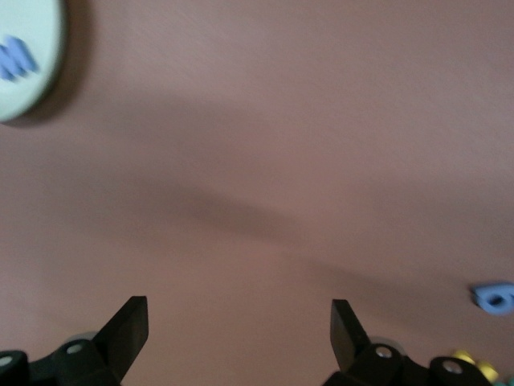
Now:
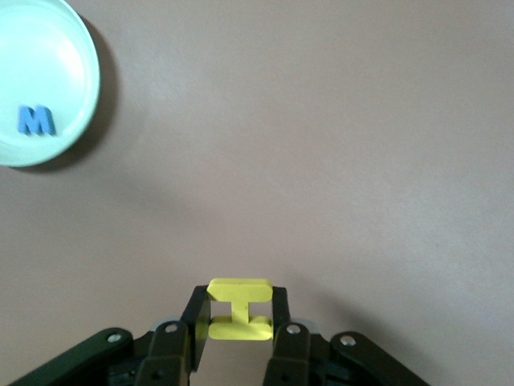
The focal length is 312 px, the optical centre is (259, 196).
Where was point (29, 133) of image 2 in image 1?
[12, 77]
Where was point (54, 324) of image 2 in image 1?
[111, 289]
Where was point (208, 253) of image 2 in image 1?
[254, 169]
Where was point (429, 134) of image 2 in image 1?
out of view
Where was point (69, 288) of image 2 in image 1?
[112, 248]
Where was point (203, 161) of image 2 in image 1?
[215, 43]
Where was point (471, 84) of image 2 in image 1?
out of view
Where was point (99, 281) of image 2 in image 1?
[140, 234]
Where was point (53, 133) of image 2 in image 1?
[35, 68]
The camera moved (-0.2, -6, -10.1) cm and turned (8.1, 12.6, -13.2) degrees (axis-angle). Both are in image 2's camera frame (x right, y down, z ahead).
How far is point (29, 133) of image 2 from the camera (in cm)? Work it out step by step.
Match in image 1: (12, 77)
Lens distortion: small
Corrected for the turn = (12, 77) rotated by (-8.1, -12.6, 13.2) degrees = (-65, 37)
Parallax in y = 37 - 133 = -96 px
Pixels from centre = 37 - 196 = -159 px
Depth = (focal length * move down - pixels from centre * move ahead) / parallax = (312 * (-6) - (-159) * (-10.1)) / (-96) = (-1872 - 1605.9) / (-96) = -3477.9 / (-96) = 36.2 cm
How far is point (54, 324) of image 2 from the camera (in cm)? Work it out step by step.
Match in image 1: (111, 289)
Lens distortion: small
Corrected for the turn = (111, 289) rotated by (-8.1, -12.6, 13.2) degrees = (-23, 305)
Parallax in x = -23 - 54 = -77 px
Pixels from centre = -23 - 259 = -282 px
Depth = (focal length * move right - pixels from centre * move ahead) / parallax = (312 * (-0.2) - (-282) * (-10.1)) / (-77) = (-62.4 - 2848.2) / (-77) = -2910.6 / (-77) = 37.8 cm
